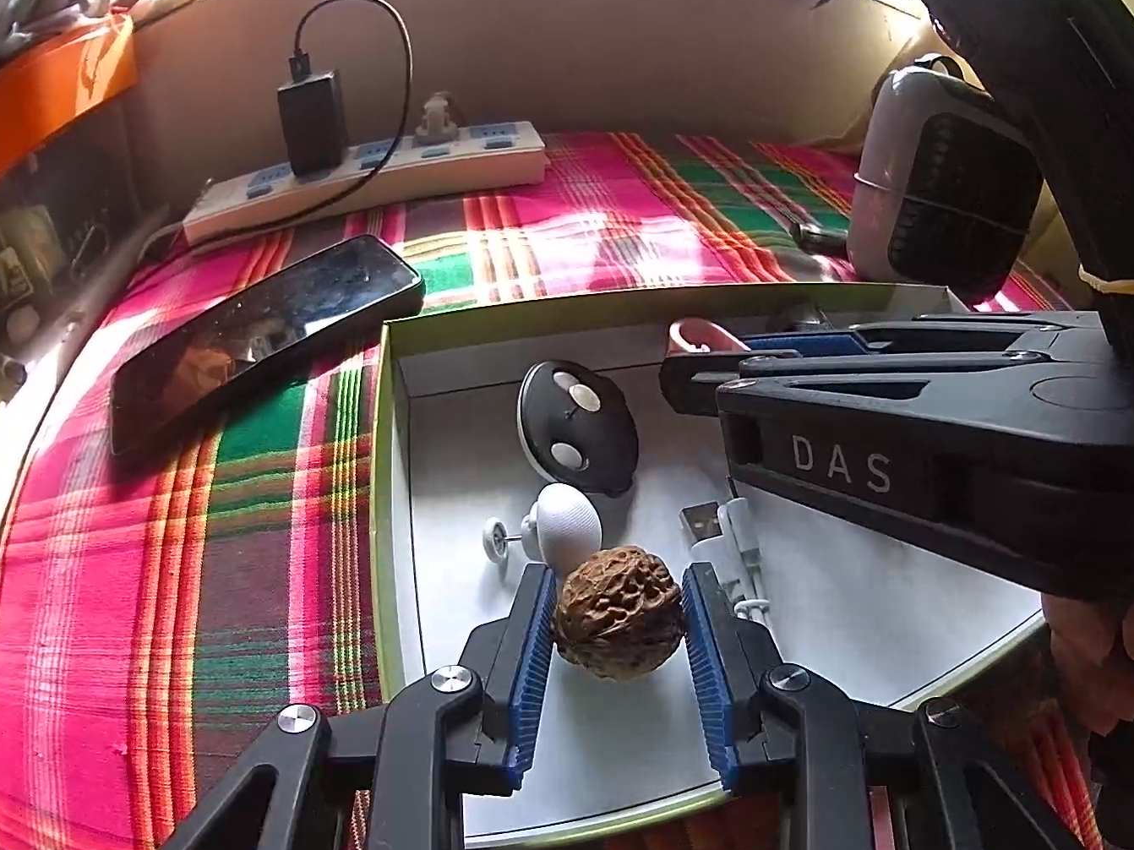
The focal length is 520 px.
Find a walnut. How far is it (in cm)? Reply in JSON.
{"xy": [618, 610], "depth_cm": 10.2}
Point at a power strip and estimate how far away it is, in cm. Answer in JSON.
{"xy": [487, 156], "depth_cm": 28.2}
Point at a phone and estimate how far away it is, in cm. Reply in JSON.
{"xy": [332, 297], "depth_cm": 19.8}
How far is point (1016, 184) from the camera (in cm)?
19.4
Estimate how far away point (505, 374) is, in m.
0.178
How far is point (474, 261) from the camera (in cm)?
23.7
